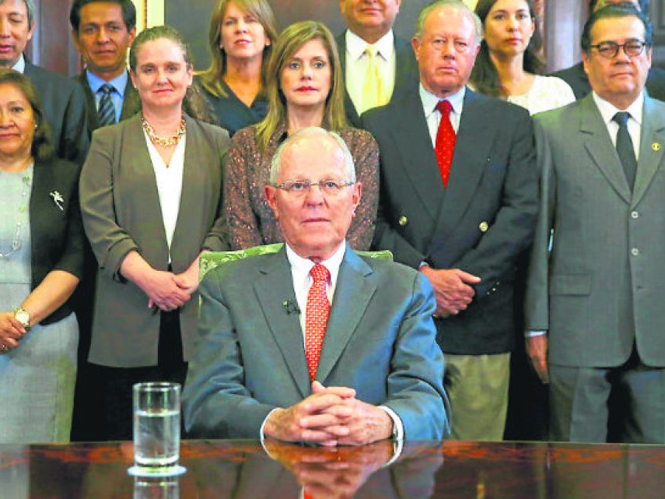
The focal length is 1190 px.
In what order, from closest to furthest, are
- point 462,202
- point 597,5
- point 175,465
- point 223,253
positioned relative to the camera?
point 175,465
point 223,253
point 462,202
point 597,5

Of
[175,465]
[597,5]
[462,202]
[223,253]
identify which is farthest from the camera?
[597,5]

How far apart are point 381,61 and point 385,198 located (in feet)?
2.84

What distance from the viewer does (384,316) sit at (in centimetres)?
283

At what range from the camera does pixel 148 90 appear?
412cm

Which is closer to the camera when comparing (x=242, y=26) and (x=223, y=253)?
(x=223, y=253)

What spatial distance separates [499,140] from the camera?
13.1 feet

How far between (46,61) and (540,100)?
111 inches

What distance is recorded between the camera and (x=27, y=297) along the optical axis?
13.2 feet

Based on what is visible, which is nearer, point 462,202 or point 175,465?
point 175,465

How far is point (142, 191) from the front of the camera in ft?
13.3

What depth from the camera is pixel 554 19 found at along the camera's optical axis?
623cm

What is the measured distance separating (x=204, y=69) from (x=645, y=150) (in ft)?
8.82

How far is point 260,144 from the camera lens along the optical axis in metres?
3.94

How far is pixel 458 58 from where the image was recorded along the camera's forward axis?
13.1 feet

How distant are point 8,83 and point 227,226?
92 cm

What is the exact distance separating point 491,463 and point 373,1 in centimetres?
291

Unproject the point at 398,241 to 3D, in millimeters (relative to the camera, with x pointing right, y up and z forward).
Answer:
(216, 25, 3888)

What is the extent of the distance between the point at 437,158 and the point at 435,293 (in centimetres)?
47

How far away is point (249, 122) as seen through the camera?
4.43 meters

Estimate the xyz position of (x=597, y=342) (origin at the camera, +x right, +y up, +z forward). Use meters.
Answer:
(0.88, -0.31, 3.93)

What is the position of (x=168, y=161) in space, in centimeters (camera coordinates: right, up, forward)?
(-57, 31, 413)

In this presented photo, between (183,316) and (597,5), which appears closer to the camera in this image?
(183,316)
